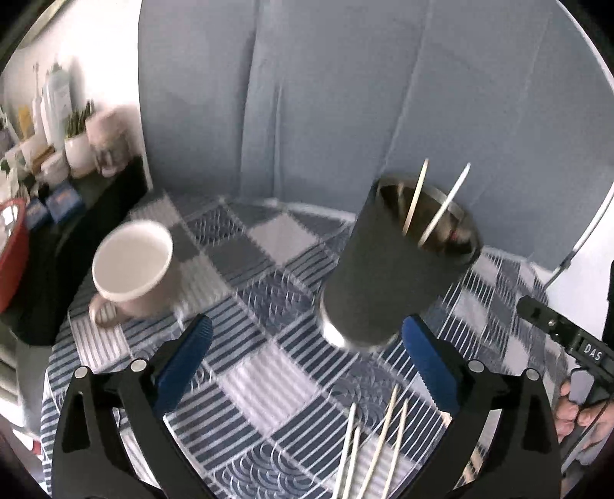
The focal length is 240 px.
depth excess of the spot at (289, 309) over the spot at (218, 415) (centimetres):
9.7
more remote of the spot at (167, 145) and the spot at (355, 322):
spot at (167, 145)
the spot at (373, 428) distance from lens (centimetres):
18.9
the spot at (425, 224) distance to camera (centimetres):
21.6
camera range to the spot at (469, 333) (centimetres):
28.6
